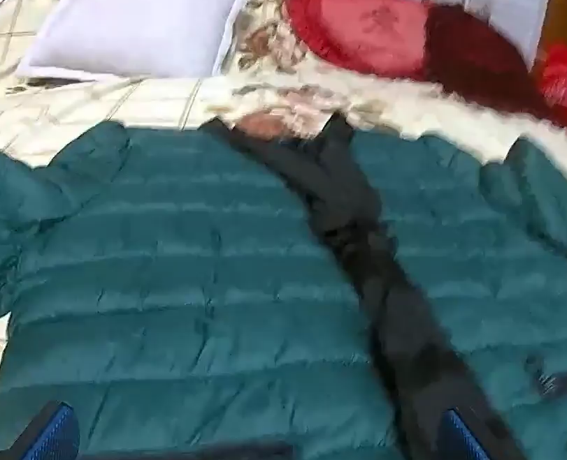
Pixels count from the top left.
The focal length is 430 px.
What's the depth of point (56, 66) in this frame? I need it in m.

0.704

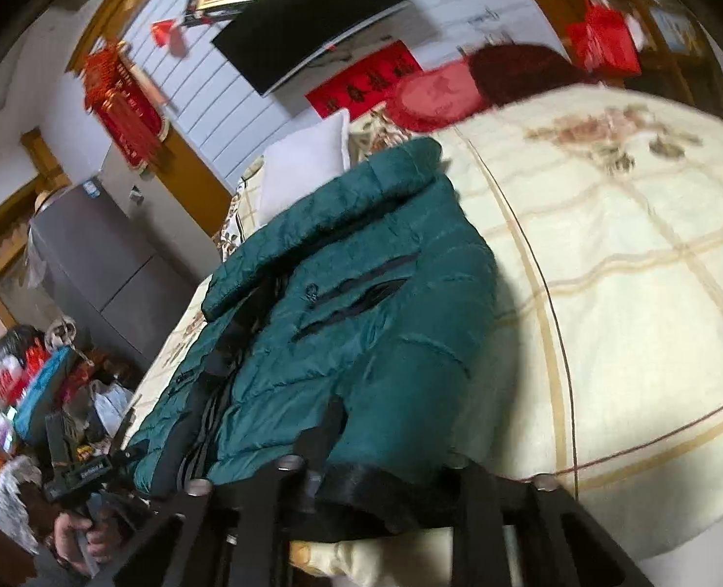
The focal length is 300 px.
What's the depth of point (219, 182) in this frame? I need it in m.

1.421

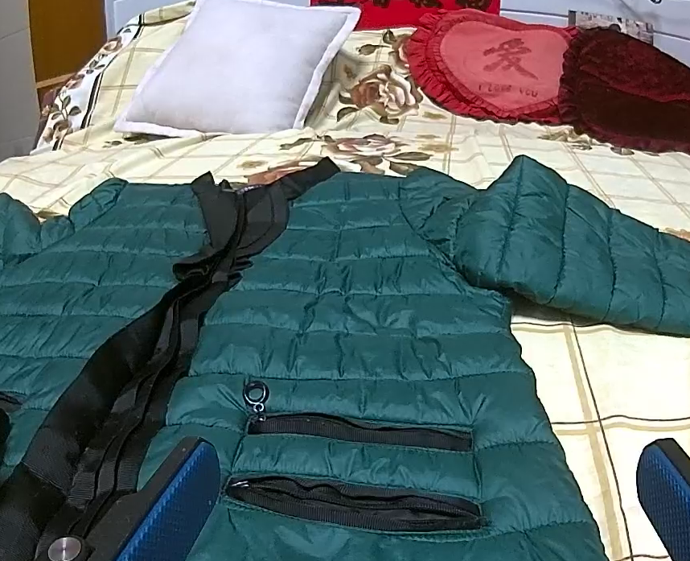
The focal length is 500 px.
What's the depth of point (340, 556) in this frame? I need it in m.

0.170

